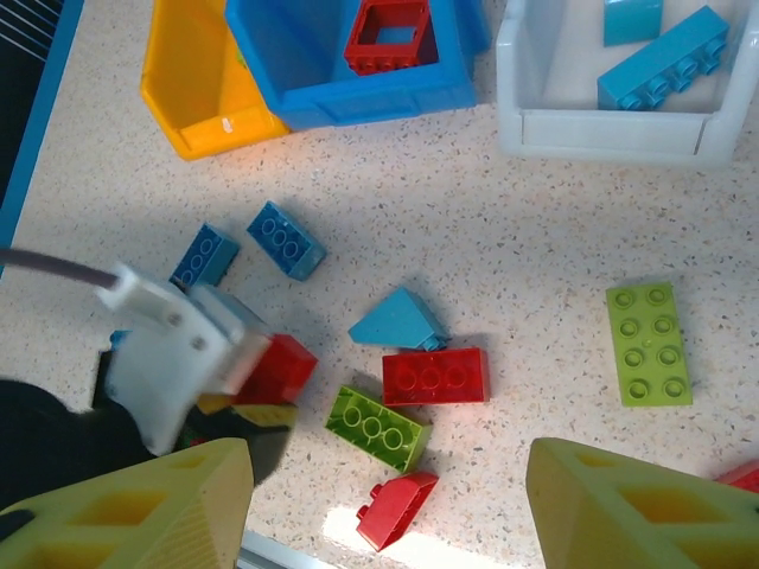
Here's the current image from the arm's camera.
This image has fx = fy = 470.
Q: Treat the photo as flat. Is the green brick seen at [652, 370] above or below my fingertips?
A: Above.
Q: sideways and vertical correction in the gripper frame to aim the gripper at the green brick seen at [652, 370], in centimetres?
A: 13.7 centimetres right, then 6.9 centimetres down.
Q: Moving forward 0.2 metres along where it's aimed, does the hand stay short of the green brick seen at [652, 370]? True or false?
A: False.
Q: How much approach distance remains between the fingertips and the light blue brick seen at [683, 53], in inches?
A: 8.3 inches.
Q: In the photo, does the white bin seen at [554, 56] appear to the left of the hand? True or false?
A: False.
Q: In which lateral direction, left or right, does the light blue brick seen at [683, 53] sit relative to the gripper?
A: Right.
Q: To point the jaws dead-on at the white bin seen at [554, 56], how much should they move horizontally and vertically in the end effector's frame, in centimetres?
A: 11.5 centimetres right, then 7.6 centimetres up.
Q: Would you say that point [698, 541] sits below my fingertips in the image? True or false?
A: True.
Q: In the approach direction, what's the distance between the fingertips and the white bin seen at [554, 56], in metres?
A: 0.285 metres.
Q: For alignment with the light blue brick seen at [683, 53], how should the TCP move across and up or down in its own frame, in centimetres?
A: 16.0 centimetres right, then 7.7 centimetres up.
